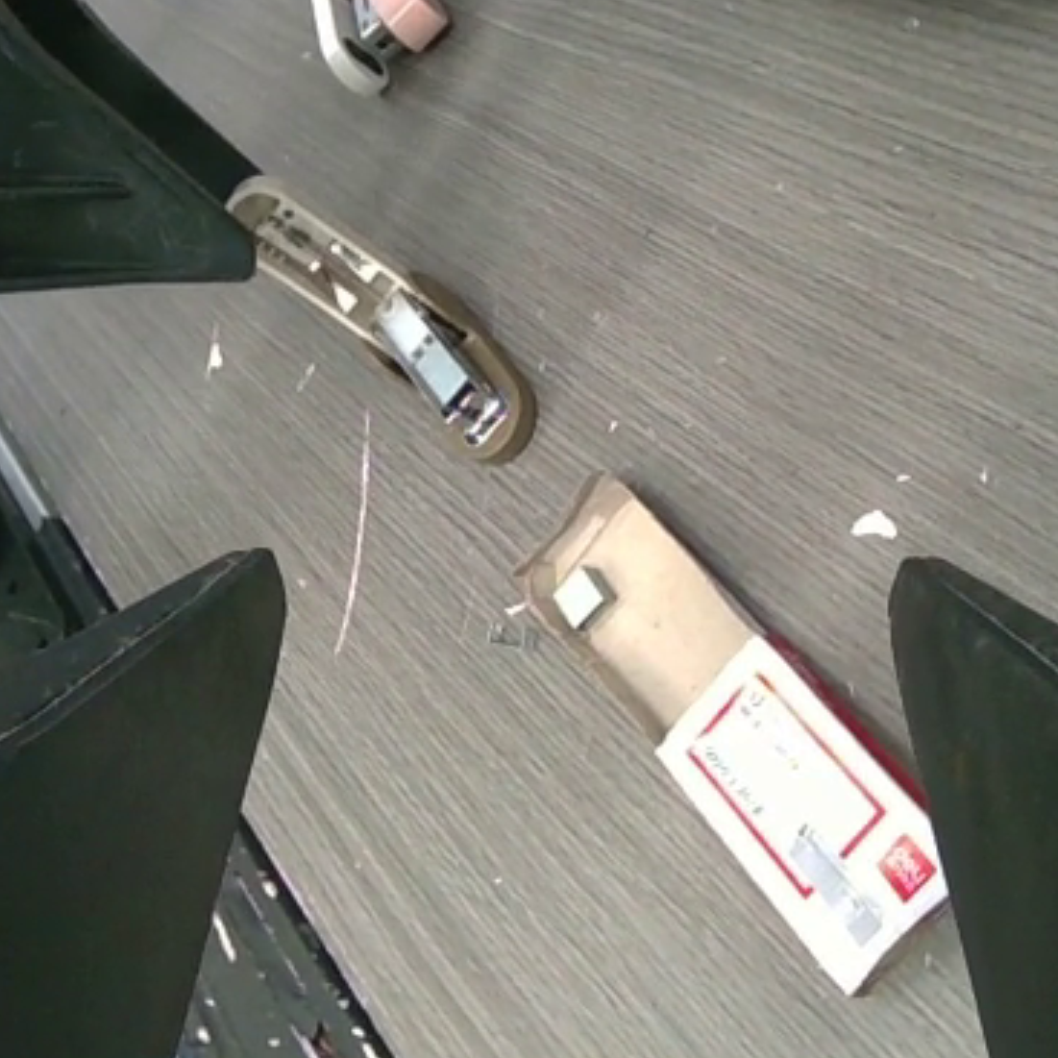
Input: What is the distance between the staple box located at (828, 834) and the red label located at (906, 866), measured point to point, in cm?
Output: 1.8 cm.
